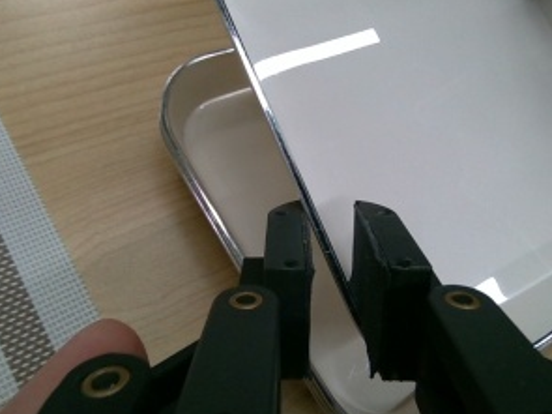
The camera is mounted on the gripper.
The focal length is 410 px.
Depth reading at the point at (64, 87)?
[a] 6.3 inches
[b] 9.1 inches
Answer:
[a]
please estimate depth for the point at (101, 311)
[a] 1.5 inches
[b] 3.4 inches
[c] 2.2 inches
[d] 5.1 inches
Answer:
[d]
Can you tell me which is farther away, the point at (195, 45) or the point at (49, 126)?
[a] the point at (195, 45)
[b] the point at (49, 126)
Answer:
[a]
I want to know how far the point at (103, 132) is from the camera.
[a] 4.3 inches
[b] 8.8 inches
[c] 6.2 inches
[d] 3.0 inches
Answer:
[c]
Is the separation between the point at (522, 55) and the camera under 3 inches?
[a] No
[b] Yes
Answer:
[a]
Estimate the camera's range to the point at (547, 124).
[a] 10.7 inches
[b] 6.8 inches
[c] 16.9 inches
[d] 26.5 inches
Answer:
[b]
